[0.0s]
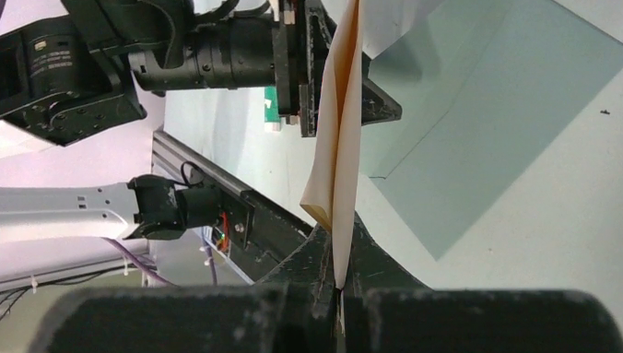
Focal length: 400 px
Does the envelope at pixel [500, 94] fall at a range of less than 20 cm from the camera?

no

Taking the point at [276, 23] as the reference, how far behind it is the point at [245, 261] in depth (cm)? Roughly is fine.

That's about 33 cm.

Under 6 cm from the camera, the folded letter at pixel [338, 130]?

no

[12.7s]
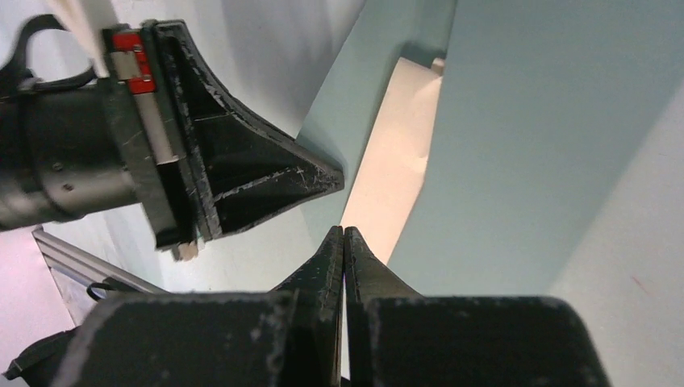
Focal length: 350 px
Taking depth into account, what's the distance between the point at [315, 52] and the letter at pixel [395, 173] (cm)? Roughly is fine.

I'd say 9 cm.

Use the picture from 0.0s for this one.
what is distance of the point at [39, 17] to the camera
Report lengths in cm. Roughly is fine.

Its depth is about 69 cm.

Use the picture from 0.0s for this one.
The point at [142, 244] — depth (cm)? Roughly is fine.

The point at [142, 244] sits about 91 cm away.

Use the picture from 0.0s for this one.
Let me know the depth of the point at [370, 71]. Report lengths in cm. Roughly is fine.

It's 40 cm away.

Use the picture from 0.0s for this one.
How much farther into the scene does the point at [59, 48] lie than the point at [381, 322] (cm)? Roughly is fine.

Around 25 cm, I think.

